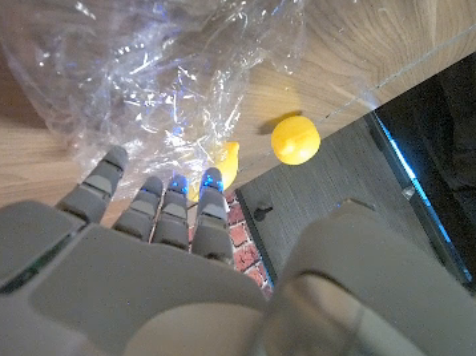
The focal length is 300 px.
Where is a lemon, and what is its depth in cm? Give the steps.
Pixel: (295, 138)
Endpoints: (274, 151), (315, 130)
Apparent span = √((315 − 274)² + (151 − 130)²) = 46 px
Physical span ≈ 5.8 cm
Depth = focal length × physical span / apparent span = 300 × 5.8 / 46 = 37.8 cm
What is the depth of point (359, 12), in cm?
21.5
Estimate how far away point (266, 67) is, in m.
0.230
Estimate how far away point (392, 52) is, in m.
0.339
